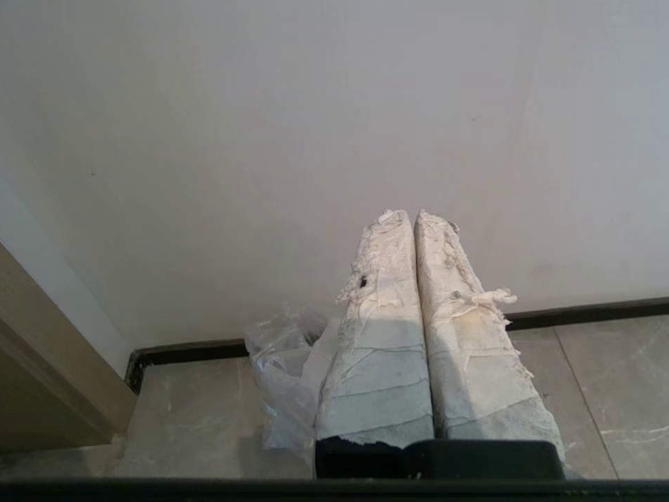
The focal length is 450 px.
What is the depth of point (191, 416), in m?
0.81
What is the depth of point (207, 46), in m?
0.48
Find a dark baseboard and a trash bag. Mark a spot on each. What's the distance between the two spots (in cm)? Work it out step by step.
Dark baseboard: pixel (186, 353), depth: about 88.5 cm
Trash bag: pixel (291, 340), depth: about 67.1 cm
Difference in the image plane: about 25.4 cm
Depth difference = 88.5 - 67.1 = 21.4 cm
Straight-line distance = sqrt(difference in the image plane^2 + depth difference^2) = sqrt(25.4^2 + 21.4^2) = 33.2 cm
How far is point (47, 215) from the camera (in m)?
0.62
